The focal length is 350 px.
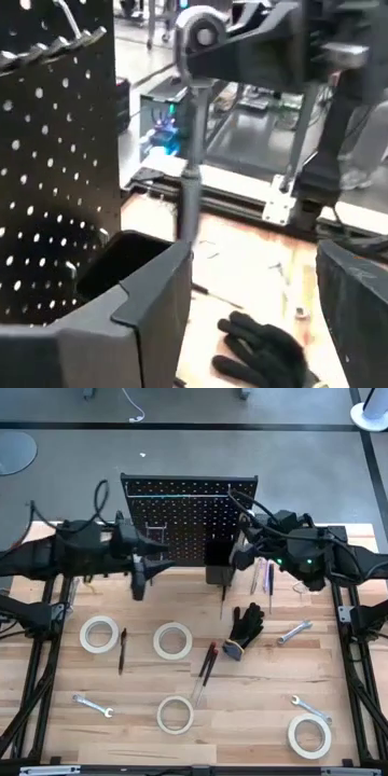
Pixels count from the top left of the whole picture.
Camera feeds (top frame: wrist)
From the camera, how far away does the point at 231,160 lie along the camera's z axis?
98.45 inches

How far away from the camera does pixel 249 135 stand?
2885mm

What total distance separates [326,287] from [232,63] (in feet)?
0.58

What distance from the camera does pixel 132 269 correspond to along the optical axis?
1.162 feet

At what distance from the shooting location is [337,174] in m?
0.62

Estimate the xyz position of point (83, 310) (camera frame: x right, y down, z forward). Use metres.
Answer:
(-0.020, 0.021, 0.065)

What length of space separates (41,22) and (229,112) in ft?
10.02

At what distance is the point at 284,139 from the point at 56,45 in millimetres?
2802

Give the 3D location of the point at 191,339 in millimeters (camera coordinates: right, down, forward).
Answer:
(-3, 206, 496)

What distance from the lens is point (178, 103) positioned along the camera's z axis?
2169 mm

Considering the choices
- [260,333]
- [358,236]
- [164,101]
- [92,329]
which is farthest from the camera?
[164,101]

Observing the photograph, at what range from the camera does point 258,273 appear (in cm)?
61.2

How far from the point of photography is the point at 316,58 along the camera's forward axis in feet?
0.73

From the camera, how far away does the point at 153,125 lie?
2.31 metres

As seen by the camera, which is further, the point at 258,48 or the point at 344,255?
the point at 258,48

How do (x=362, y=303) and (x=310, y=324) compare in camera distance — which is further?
(x=310, y=324)

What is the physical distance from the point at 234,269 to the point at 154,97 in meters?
1.78
